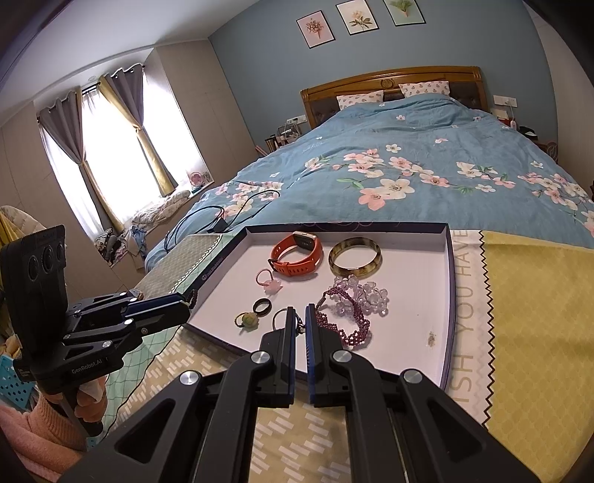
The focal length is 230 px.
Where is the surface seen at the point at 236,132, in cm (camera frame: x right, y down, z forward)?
(-77.2, -156.1, 248.7)

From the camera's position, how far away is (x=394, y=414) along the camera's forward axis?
0.060m

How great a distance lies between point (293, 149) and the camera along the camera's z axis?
4.356ft

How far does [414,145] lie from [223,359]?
951 millimetres

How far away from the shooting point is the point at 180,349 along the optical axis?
0.788ft

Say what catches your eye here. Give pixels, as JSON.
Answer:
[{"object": "silver ring", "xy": [280, 316]}]

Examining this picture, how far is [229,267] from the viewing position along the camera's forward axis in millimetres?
340

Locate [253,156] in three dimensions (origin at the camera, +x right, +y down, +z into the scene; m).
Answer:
(-0.589, -1.324, 2.760)

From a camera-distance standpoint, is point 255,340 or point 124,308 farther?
point 255,340

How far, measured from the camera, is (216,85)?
2.088 metres

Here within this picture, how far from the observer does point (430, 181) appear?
50.0cm

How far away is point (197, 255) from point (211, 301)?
0.539 feet

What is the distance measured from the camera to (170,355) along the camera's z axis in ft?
0.772

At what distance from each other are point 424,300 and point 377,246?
8.9 centimetres

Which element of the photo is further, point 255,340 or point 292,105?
point 292,105

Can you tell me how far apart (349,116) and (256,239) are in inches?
67.08

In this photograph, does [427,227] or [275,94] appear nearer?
[427,227]

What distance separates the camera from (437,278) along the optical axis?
0.656 feet
